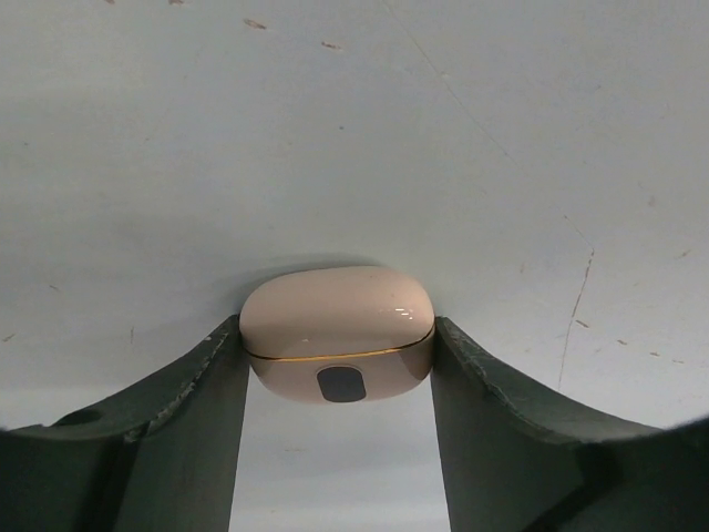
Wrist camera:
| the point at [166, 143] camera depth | 4.3 inches. |
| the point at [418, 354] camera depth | 5.2 inches. |
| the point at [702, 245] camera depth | 5.2 inches. |
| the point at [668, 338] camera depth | 6.3 inches. |
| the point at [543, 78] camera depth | 4.0 inches. |
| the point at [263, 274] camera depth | 5.4 inches. |
